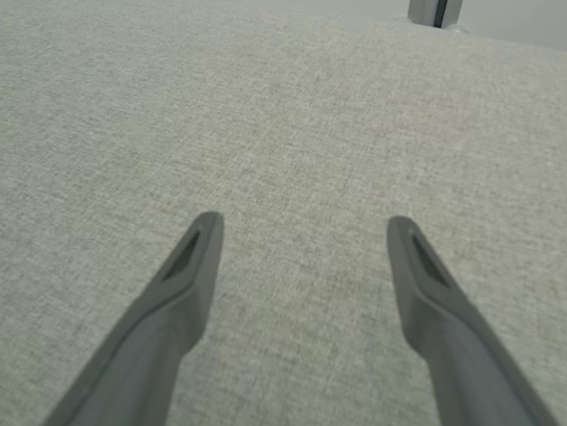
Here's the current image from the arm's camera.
| the point at (89,121) depth from viewpoint | 18 centimetres |
| the point at (123,152) depth | 17 centimetres |
| camera range to the point at (189,38) | 24 centimetres |
| less depth (the point at (21,262) vs the point at (135,390)) | the point at (135,390) |
| distance from camera to the point at (556,201) | 14 centimetres |
| est. distance the point at (21,262) to the point at (189,38) | 16 centimetres |
